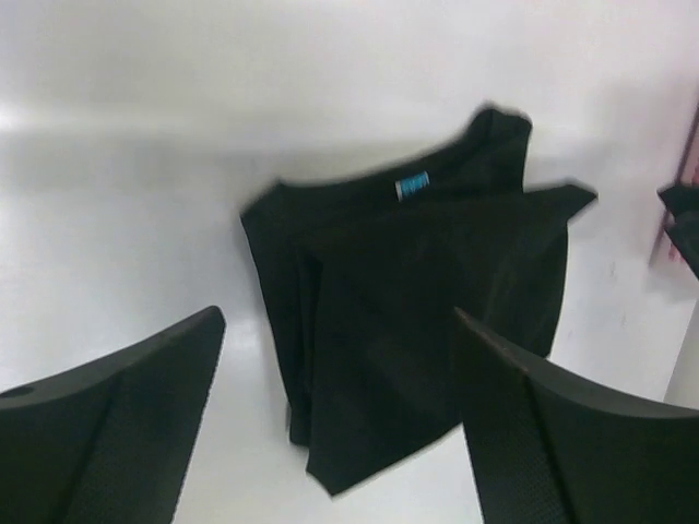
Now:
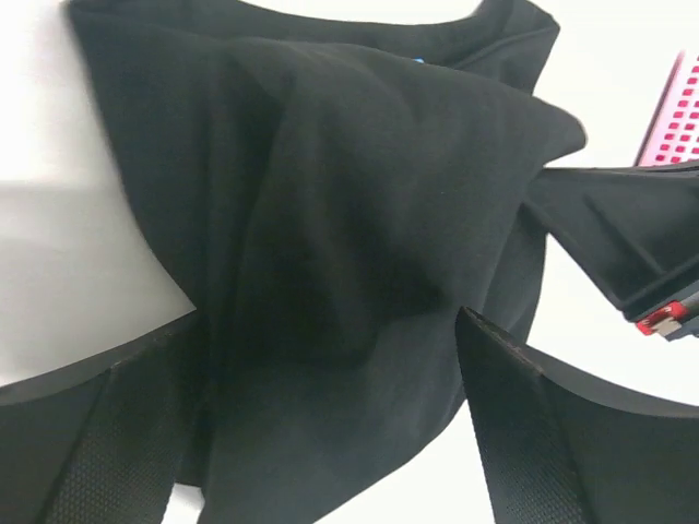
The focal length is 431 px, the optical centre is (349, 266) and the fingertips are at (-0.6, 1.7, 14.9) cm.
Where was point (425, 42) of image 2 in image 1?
[429, 163]
